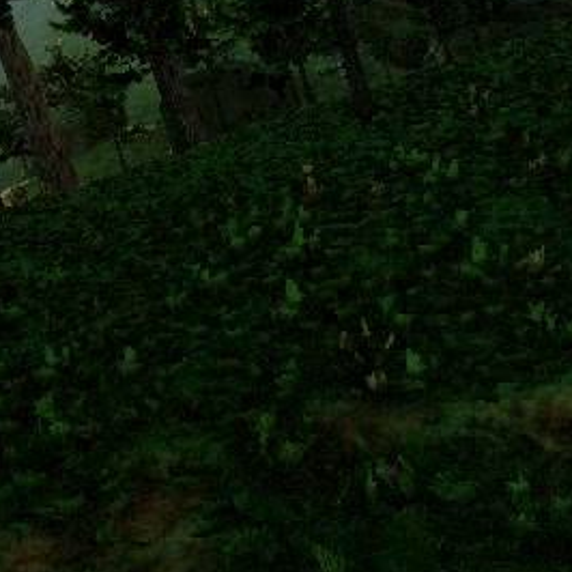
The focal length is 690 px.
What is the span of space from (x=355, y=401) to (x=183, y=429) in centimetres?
178

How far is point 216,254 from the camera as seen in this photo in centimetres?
1118

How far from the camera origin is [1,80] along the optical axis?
2629 inches

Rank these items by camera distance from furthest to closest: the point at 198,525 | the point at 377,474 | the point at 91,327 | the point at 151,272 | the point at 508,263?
the point at 151,272
the point at 91,327
the point at 508,263
the point at 198,525
the point at 377,474

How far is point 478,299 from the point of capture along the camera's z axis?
872 centimetres

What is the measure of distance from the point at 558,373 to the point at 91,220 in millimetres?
11479

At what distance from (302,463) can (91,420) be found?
2.54 m

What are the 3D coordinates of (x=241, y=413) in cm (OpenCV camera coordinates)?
(-51, 127, 726)

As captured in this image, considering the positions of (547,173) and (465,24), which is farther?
(465,24)

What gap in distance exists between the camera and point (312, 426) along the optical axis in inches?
265

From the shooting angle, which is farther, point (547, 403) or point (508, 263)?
point (508, 263)

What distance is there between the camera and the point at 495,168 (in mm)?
12321

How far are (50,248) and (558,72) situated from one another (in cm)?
1248

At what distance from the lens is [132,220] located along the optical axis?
15158mm

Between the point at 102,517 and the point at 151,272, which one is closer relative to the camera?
the point at 102,517

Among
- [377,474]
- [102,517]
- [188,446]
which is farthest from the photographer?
[188,446]

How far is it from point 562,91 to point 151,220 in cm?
903

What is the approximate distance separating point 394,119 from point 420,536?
12.7 metres

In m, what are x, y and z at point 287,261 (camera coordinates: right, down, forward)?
(-0.05, -0.40, 10.22)

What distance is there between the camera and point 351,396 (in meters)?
7.45

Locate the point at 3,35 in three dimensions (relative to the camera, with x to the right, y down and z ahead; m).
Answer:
(-12.66, -11.25, 28.17)

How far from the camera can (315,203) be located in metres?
12.2

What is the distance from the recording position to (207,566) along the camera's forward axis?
5407 mm
